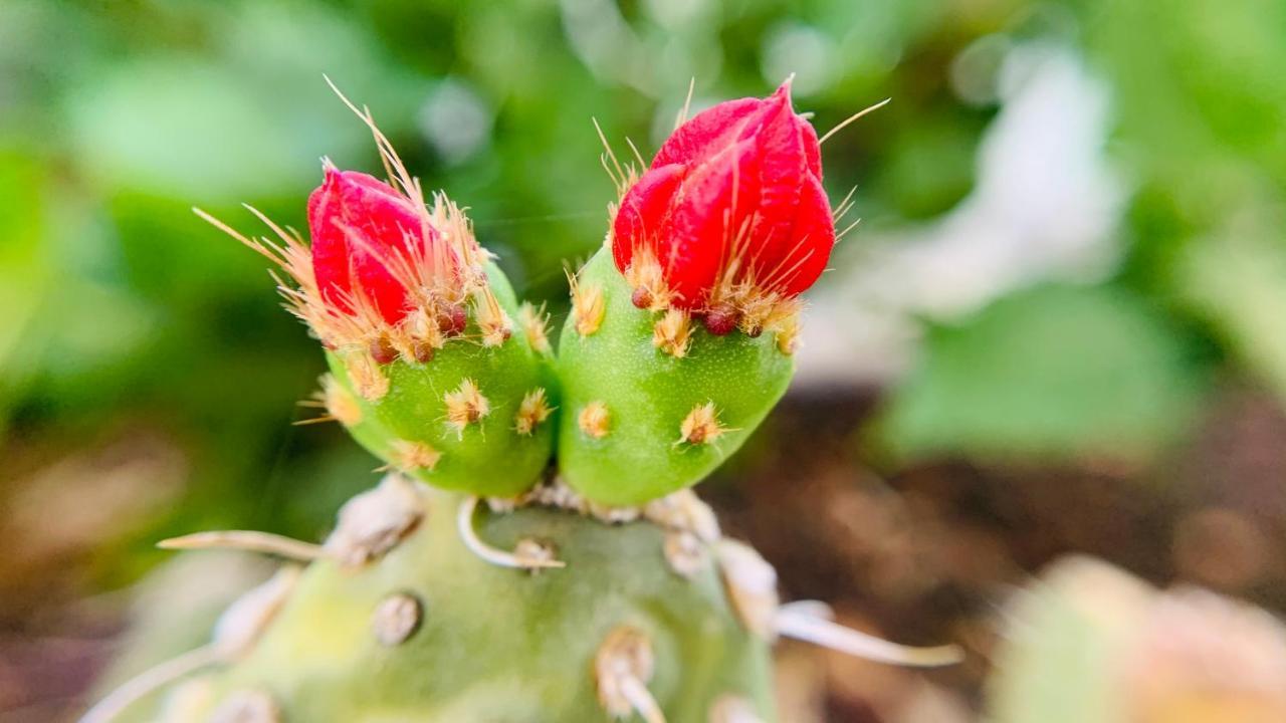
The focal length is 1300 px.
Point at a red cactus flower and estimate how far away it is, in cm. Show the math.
Location: (730, 206)
Opposite edges: (635, 296), (813, 132)
Apparent size = √((813 - 635)² + (296 - 132)²) = 242 px
True size ≈ 1.6 cm
Depth = focal length · true size / apparent size = 1300 · 1.6 / 242 = 8.6 cm
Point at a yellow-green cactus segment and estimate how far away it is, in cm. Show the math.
Location: (501, 631)
Opposite edges: (212, 677), (764, 642)
Apparent size = √((764 - 212)² + (677 - 642)²) = 553 px
True size ≈ 4.3 cm
Depth = focal length · true size / apparent size = 1300 · 4.3 / 553 = 10.1 cm
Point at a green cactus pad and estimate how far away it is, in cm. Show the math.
Location: (656, 398)
Opposite edges: (561, 416), (793, 370)
Apparent size = √((793 - 561)² + (416 - 370)²) = 237 px
True size ≈ 1.7 cm
Depth = focal length · true size / apparent size = 1300 · 1.7 / 237 = 9.3 cm
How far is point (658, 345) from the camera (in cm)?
8.9
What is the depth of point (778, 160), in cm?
8.2
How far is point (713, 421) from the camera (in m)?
0.092
